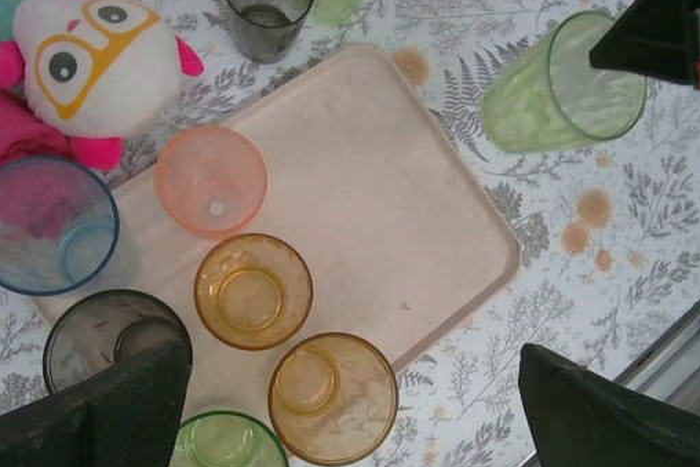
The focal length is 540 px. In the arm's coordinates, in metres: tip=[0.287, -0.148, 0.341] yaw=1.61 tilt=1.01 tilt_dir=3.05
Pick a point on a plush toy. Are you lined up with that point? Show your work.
Plush toy: at (98, 62)
Where the gripper would land if it went straight down: (292, 353)
Gap right in the picture ≈ -0.137 m
Gap up in the picture ≈ 0.207 m
Picture right, in the arm's axes = (cos(yaw), sin(yaw)) = (cos(1.61), sin(1.61)) = (-0.039, 0.999)
Picture up, in the arm's axes = (-sin(yaw), cos(yaw)) = (-0.999, -0.039)
Move = gap right * picture right + gap up * picture up = -0.137 * (-0.039, 0.999) + 0.207 * (-0.999, -0.039) = (-0.201, -0.145) m
Target = tip + move = (0.287, -0.148) + (-0.201, -0.145) = (0.086, -0.293) m
Distance to move = sqrt((-0.201)^2 + (-0.145)^2) = 0.248 m
Lined up (within 0.02 m)? 0.248 >= 0.02, so no
